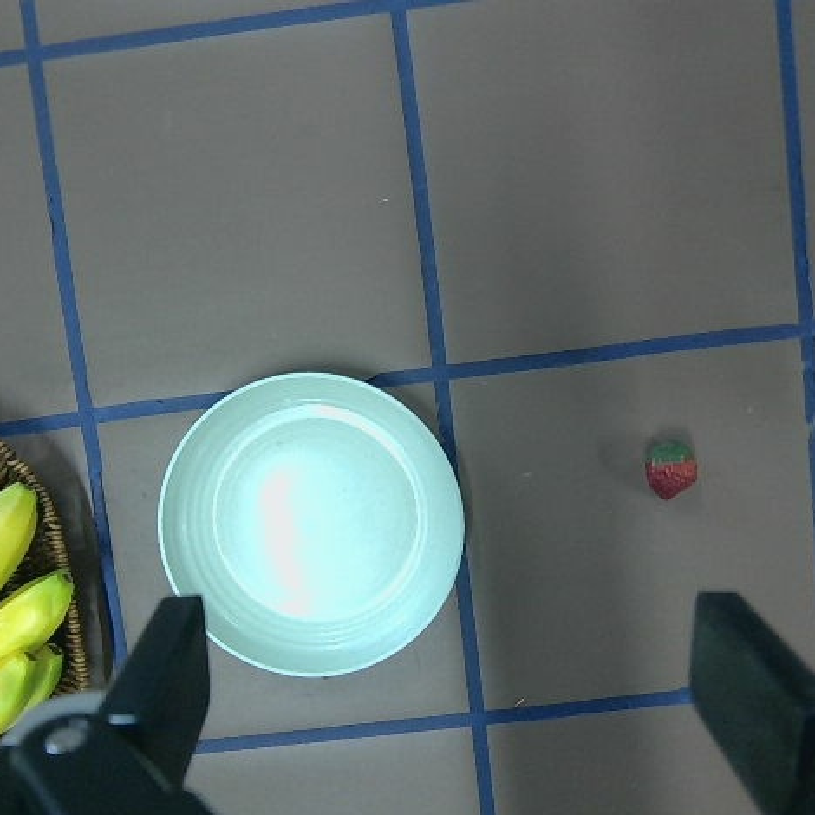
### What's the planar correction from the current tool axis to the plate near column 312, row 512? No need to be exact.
7 cm to the left, 10 cm down.

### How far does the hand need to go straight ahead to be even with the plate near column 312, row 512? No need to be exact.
36 cm.

